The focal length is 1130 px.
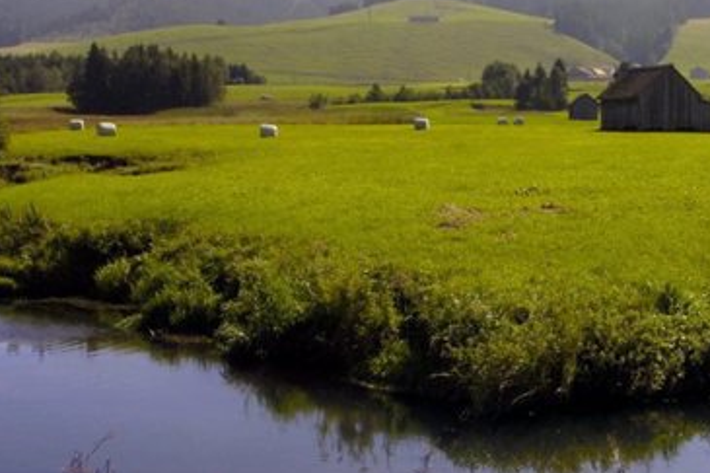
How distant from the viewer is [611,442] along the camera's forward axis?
2116 centimetres

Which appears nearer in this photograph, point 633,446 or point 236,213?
point 633,446

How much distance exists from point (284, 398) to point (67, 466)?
19.4 feet

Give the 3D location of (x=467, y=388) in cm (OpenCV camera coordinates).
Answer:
(235, 316, 2330)

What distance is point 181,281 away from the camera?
32.6 metres

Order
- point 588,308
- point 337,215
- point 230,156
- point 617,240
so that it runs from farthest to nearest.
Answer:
point 230,156, point 337,215, point 617,240, point 588,308

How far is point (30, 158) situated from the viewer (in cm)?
6858

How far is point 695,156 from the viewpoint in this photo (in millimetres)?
56552

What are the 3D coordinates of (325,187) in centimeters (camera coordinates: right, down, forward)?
(-111, -188, 4411)

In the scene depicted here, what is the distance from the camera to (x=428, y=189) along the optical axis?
1709 inches

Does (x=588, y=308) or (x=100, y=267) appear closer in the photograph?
(x=588, y=308)

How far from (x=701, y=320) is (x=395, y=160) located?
33084mm

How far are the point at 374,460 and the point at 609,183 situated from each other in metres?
26.0

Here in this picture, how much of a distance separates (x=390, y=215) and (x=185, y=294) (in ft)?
25.7

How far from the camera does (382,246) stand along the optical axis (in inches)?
1243

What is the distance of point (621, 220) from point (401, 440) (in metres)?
15.3

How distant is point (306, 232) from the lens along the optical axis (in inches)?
1350

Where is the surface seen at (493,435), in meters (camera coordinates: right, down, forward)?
(2.70, 3.89, 21.80)

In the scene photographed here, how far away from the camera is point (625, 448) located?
20891 mm

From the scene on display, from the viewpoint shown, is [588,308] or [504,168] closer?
[588,308]

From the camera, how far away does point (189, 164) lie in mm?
62274

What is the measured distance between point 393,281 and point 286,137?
50.6 m

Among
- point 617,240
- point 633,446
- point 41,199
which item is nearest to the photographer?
point 633,446
